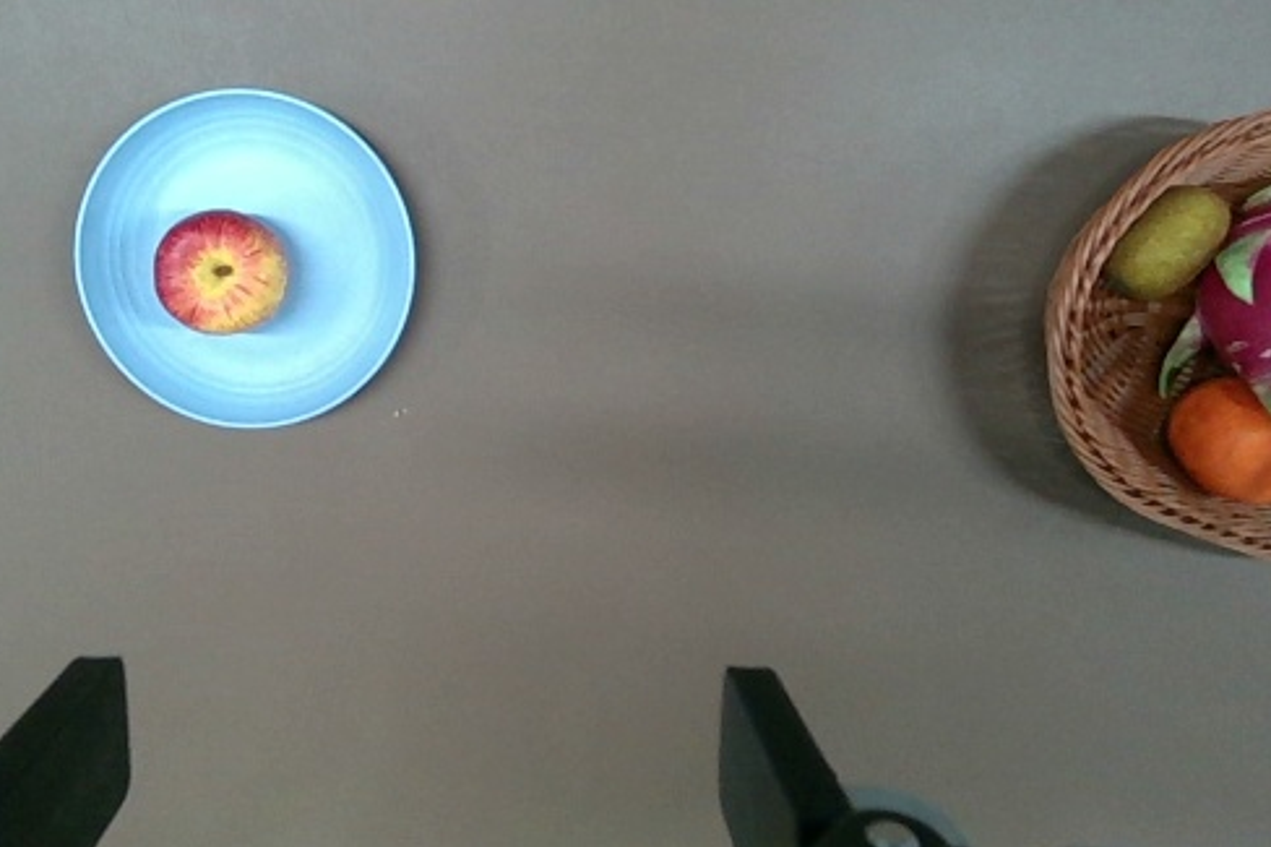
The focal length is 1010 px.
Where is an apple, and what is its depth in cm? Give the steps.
Location: (217, 267)
Edges: (154, 271), (287, 271)
Apparent size = 287 - 154 = 133 px
True size ≈ 7.2 cm
Depth = focal length * true size / apparent size = 1010 * 7.2 / 133 = 54.7 cm
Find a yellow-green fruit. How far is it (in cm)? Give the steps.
Location: (1173, 241)
Edges: (1123, 291), (1218, 195)
Apparent size = sqrt((1218 - 1123)^2 + (291 - 195)^2) = 135 px
True size ≈ 7.2 cm
Depth = focal length * true size / apparent size = 1010 * 7.2 / 135 = 53.9 cm
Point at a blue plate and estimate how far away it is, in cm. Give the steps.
Location: (248, 149)
Edges: (244, 89), (244, 426)
Apparent size = 426 - 89 = 337 px
True size ≈ 19.9 cm
Depth = focal length * true size / apparent size = 1010 * 19.9 / 337 = 59.6 cm
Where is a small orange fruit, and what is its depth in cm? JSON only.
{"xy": [1225, 436], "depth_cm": 57.3}
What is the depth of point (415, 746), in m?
0.672
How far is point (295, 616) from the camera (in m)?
0.655
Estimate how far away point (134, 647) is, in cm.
65.8
